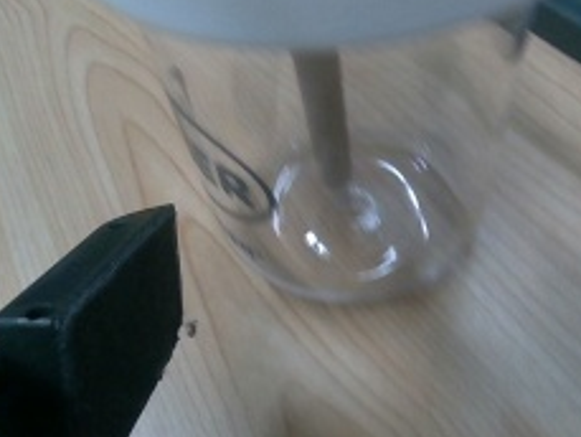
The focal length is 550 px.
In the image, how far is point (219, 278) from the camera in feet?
0.497

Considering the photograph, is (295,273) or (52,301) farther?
(295,273)

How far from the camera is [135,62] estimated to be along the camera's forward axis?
0.703 ft

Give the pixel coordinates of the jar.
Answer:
(351, 100)

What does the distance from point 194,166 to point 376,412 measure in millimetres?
94

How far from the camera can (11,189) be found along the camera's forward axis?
18.2 cm

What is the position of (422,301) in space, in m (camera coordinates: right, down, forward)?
(0.034, 0.021, 0.139)

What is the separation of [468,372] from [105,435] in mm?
85

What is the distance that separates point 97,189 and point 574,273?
0.141 metres

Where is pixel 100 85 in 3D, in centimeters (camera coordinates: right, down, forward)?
(-6.9, -4.9, 20.8)

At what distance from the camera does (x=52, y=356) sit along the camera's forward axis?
0.064 m

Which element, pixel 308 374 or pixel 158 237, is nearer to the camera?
pixel 158 237

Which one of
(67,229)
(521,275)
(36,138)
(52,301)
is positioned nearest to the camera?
(52,301)

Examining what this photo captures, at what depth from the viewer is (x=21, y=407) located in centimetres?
6.6

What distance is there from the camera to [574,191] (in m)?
0.152

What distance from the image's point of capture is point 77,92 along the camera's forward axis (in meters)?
0.207

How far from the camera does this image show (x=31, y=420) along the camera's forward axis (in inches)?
2.63

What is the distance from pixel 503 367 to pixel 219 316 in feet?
0.234
